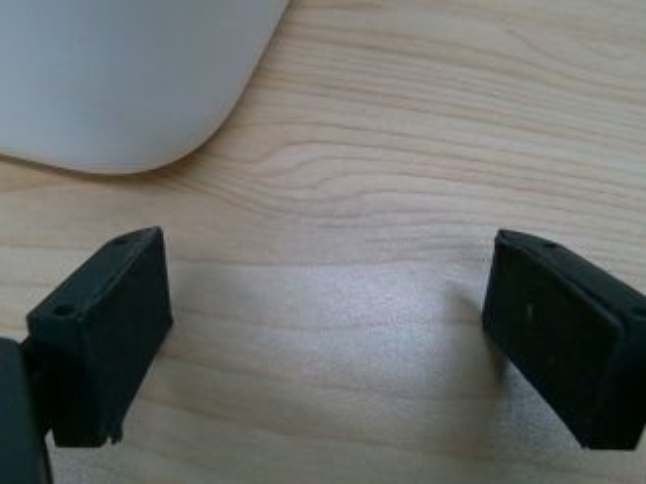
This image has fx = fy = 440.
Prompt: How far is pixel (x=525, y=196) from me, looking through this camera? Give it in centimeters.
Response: The z-distance from the camera to pixel (x=525, y=196) is 12.2 cm.

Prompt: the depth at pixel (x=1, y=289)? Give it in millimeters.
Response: Pixel (x=1, y=289) sits 100 mm from the camera.

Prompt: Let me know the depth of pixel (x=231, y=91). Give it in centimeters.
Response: Relative to the camera, pixel (x=231, y=91) sits at a depth of 10.6 cm.

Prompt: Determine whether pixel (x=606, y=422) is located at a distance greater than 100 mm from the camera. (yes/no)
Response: no

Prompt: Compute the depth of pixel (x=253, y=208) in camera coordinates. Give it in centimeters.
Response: From where the picture was taken, pixel (x=253, y=208) is about 11.5 cm away.

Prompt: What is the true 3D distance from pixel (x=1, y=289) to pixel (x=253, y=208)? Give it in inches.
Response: The estimated distance from pixel (x=253, y=208) to pixel (x=1, y=289) is 2.5 in.

